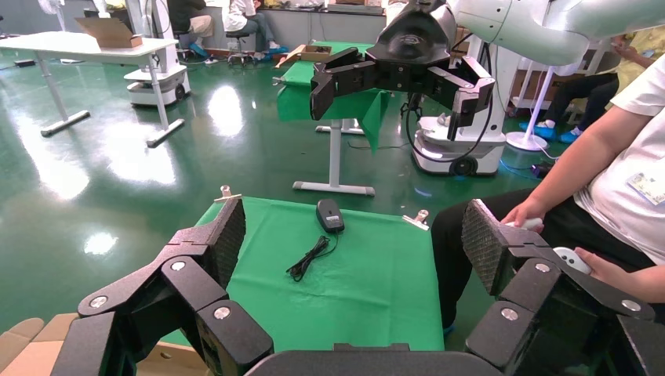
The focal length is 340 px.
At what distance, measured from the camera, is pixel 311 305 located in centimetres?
68.1

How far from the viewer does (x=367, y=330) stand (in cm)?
64.3

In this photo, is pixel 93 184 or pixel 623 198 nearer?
pixel 623 198

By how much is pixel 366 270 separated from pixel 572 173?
0.551 metres

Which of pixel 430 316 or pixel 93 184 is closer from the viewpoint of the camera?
pixel 430 316

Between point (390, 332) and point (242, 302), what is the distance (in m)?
0.295

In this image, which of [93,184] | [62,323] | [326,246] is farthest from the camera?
[93,184]

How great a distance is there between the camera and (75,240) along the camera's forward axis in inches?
80.26

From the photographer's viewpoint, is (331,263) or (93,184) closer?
(331,263)

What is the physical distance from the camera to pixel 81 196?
7.872ft

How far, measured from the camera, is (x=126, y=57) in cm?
263.8

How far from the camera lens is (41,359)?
1.816ft

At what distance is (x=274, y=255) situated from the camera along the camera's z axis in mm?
788

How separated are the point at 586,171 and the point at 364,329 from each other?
64.5cm

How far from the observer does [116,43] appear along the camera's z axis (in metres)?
2.675

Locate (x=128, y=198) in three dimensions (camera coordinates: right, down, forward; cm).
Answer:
(-145.4, 4.5, 240.4)

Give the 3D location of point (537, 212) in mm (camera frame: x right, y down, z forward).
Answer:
(505, 51, 838)

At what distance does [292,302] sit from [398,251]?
0.945 feet

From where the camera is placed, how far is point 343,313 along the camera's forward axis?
671mm

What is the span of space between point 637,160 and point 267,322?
83.5cm

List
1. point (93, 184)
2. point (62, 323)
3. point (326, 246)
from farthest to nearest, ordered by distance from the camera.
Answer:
point (93, 184), point (326, 246), point (62, 323)

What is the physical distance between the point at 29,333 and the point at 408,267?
74.3 cm

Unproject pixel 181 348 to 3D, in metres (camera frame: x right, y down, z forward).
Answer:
(-0.242, 0.250, 0.540)
